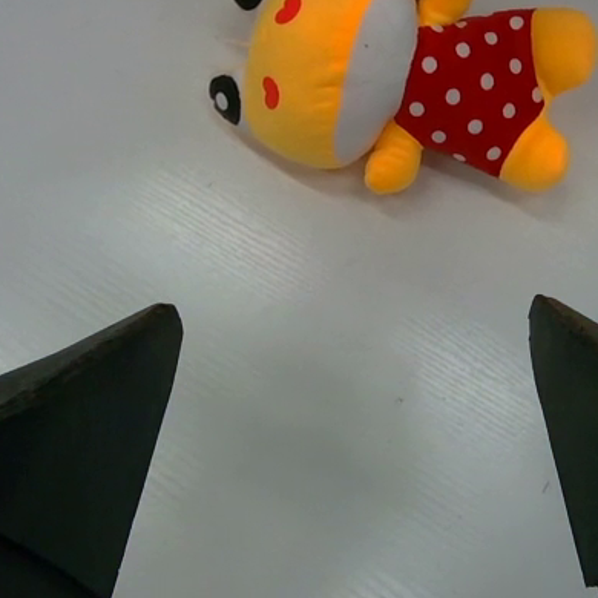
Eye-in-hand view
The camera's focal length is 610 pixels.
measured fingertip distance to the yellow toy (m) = 0.171
